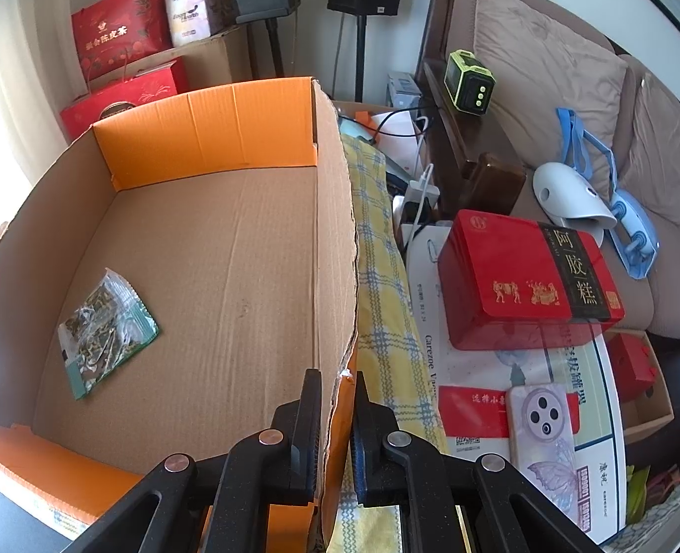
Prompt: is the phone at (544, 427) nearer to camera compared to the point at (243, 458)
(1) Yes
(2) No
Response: (2)

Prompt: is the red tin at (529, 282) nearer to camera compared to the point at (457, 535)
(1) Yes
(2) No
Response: (2)

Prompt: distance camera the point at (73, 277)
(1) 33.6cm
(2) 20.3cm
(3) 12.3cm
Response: (2)

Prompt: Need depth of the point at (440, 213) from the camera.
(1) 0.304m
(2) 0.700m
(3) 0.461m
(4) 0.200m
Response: (3)

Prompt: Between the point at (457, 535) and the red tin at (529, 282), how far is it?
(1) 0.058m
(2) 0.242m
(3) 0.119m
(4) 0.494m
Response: (2)

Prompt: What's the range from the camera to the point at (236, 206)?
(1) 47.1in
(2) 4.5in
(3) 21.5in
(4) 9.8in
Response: (4)

